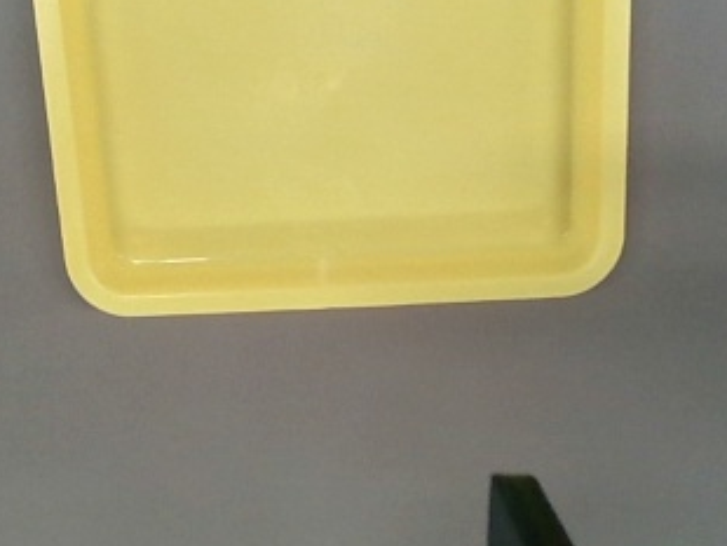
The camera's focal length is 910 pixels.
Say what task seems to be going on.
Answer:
Unclear; perhaps approaching an empty tray.
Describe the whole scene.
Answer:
A shallow yellow tray with rounded corners lies on a plain grey surface, with its far end out of view. The visible part of the tray is empty. A dark, tapered tip, probably part of the gripper, pokes in at the bottom edge.
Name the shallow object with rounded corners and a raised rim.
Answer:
It is an empty-looking yellow tray.
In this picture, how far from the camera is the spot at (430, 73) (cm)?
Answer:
approx. 53.7 cm
